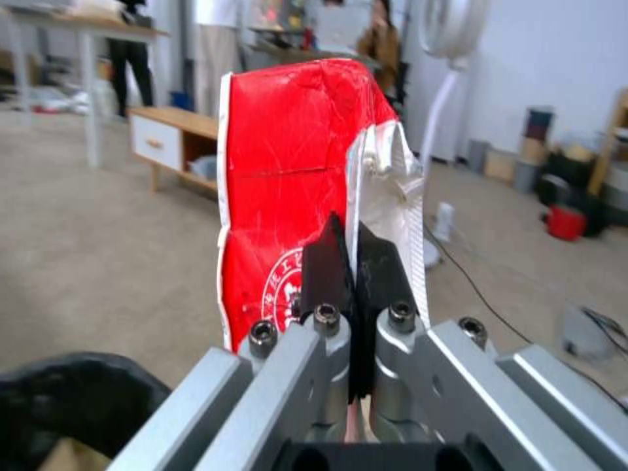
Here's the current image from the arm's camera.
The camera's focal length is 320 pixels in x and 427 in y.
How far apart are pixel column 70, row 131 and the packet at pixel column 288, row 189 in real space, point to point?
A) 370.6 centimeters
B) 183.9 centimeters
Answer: A
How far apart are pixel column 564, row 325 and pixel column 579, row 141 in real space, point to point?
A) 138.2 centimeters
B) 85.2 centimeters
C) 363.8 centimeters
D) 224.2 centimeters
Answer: D
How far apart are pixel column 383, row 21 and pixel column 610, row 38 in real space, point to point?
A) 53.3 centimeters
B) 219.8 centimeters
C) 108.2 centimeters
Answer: B
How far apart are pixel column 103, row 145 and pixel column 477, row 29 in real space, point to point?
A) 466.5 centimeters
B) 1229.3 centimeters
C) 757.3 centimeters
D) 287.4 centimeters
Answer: D
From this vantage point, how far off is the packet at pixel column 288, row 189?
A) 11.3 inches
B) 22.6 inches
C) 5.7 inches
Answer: C
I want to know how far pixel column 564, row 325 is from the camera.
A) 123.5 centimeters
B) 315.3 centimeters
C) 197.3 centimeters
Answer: A
